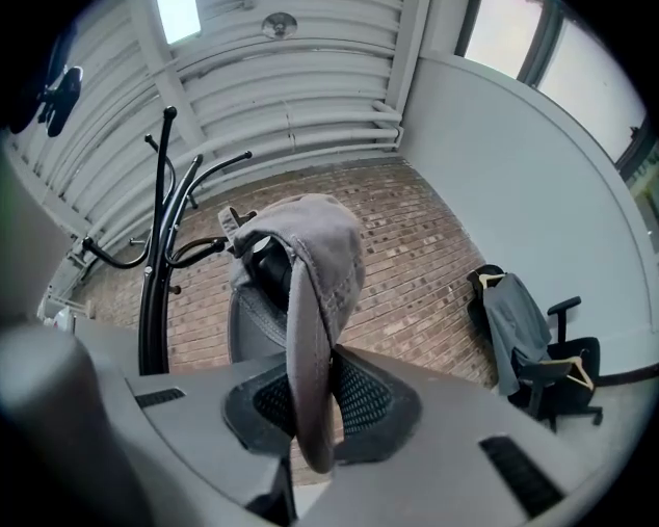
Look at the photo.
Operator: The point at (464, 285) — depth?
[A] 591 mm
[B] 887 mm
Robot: [B] 887 mm
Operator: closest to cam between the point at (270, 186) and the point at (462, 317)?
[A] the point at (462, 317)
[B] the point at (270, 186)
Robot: [A] the point at (462, 317)
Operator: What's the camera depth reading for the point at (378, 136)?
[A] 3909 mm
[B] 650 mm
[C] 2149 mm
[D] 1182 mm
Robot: [D] 1182 mm
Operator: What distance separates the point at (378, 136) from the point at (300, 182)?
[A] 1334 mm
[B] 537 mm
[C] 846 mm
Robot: [C] 846 mm
